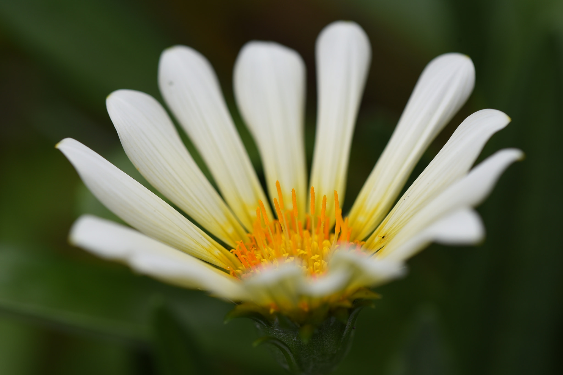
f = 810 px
**Question:** How long is the curled petal at pixel 413,136 at its longest point in cm? Roughly is fine.
**Answer:** 3

**Question:** How far back from the lens is the curled petal at pixel 413,136 in cm? Roughly is fine.
**Answer:** 11

**Question:** Next, the distance between the flower head at pixel 297,214 and the curled petal at pixel 413,136. Report lengths in cm. Roughly is fine.
**Answer:** 2

**Question:** Estimate the camera's range to the flower head at pixel 297,214. Report lengths in cm. Roughly is fine.
**Answer:** 12

